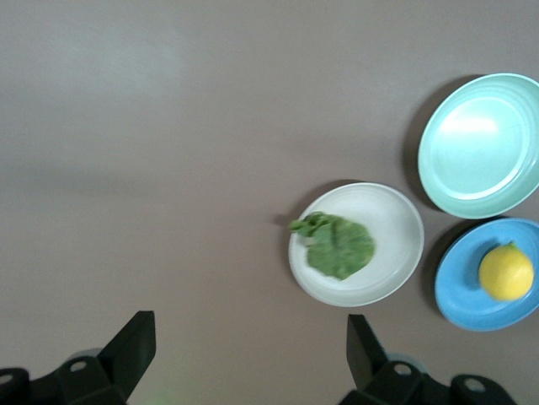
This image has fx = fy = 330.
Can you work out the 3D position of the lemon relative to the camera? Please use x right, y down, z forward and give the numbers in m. [0.343, 0.093, 0.473]
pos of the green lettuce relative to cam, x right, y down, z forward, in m [0.101, 0.057, 0.490]
